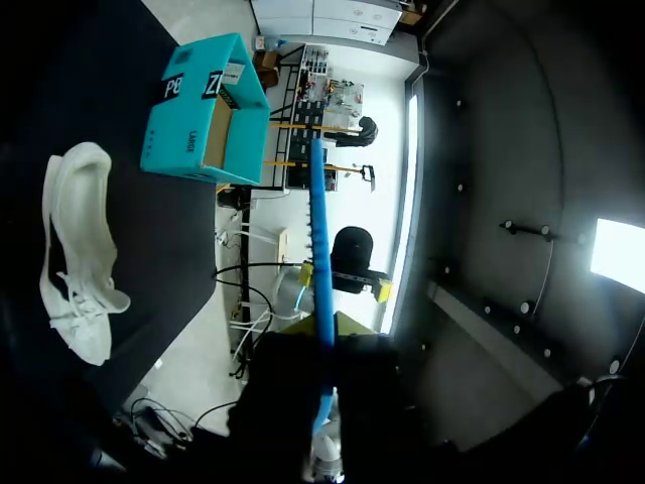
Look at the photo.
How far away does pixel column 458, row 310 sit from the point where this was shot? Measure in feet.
7.9 feet.
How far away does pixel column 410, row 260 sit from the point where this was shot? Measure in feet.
10.2 feet.
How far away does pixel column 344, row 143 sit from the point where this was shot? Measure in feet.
8.1 feet.
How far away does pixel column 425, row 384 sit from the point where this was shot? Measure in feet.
10.0 feet.
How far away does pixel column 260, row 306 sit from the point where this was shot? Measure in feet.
11.2 feet.
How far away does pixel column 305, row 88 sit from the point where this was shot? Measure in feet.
8.5 feet.
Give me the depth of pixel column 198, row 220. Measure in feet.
1.8 feet.
